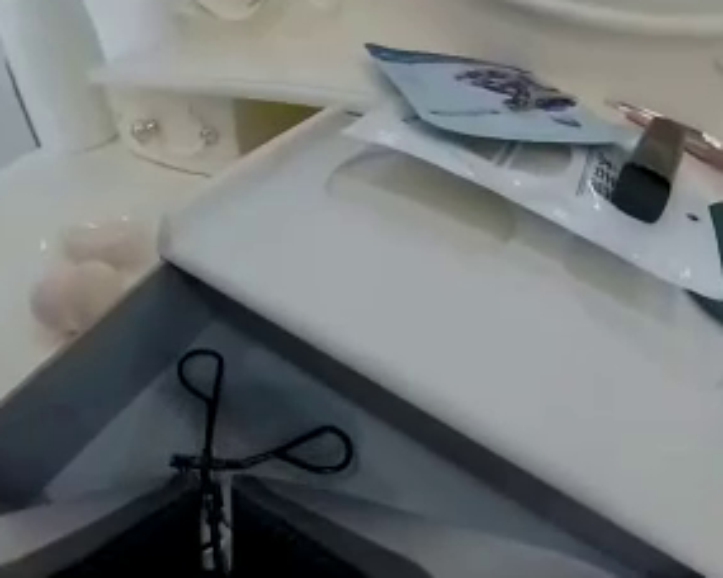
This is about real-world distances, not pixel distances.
Find the distance between point column 204, row 237 and point column 227, row 447. Use a full sentence.
Answer: The actual distance between point column 204, row 237 and point column 227, row 447 is close to 8.5cm.
Compute the depth of point column 204, row 237 in camera coordinates. Use a full sentence.
Answer: From the lens, point column 204, row 237 is about 13.3cm away.
Guess how far point column 389, row 411 is from the lens. Use a full sentence.
Answer: The distance from the camera to point column 389, row 411 comes out to 15.4cm.
Which has more distance from the camera: point column 447, row 166 or point column 125, row 176? Use a full sentence.
Answer: For point column 125, row 176 versus point column 447, row 166, the deeper object is point column 125, row 176.
Looking at this photo, what's the depth of point column 470, row 199? Use a full sentence.
Answer: Along the camera's viewing axis, point column 470, row 199 is 17.5cm out.
Estimate depth: point column 54, row 439. Use a full sentence.
Answer: Point column 54, row 439 sits 10.9cm from the camera.
Say the depth of point column 227, row 447. Use a full sentence.
Answer: The camera sees point column 227, row 447 at a depth of 14.0cm.
